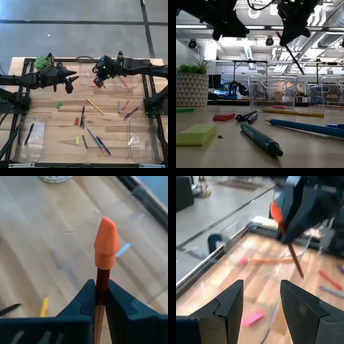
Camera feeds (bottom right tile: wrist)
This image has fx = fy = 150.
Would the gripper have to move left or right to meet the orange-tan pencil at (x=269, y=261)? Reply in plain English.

right

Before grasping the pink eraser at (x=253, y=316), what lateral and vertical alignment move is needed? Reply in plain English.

Correction is 0.005 m left and 0.183 m down.

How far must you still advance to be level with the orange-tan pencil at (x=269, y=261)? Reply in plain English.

It's 0.381 m.

